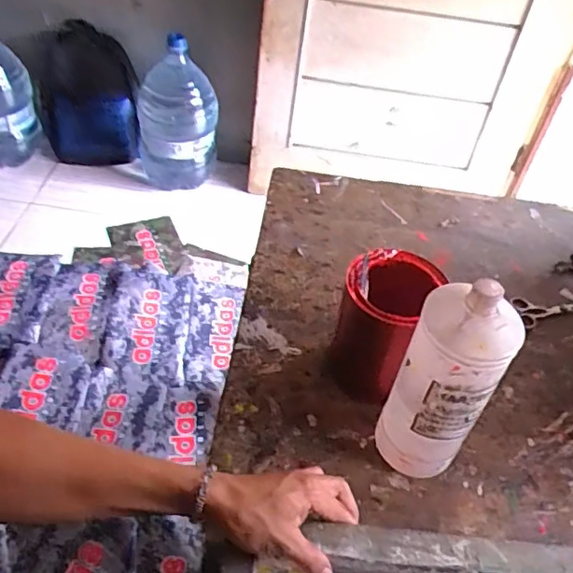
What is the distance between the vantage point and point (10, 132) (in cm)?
175.0

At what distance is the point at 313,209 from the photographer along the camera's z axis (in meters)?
0.914

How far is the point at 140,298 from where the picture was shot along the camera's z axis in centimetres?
151.6

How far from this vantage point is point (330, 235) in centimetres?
86.8

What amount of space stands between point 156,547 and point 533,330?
755 millimetres

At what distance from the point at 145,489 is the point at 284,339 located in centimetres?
30.1

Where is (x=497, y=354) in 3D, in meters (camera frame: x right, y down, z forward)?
(0.167, 0.053, 0.463)

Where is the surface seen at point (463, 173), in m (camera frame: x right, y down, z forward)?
(0.564, -0.362, 1.875)

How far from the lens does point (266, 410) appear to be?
0.640m

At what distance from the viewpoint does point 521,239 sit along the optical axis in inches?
35.76

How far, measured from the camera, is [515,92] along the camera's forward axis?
167.0 cm

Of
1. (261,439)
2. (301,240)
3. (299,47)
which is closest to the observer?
(261,439)

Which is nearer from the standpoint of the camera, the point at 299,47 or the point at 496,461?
the point at 496,461

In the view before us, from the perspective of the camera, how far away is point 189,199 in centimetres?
187.0

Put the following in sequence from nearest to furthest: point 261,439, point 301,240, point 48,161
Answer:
point 261,439, point 301,240, point 48,161

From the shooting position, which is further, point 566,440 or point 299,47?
point 299,47

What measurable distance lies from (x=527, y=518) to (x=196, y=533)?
2.246 ft

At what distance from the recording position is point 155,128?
1.743m

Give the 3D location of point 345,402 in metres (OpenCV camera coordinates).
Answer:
(0.066, 0.128, 0.650)

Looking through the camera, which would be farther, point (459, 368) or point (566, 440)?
point (566, 440)

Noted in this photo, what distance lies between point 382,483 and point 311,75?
132.4 centimetres

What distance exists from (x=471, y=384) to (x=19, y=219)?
1.563 metres

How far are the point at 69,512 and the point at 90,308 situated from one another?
42.34 inches
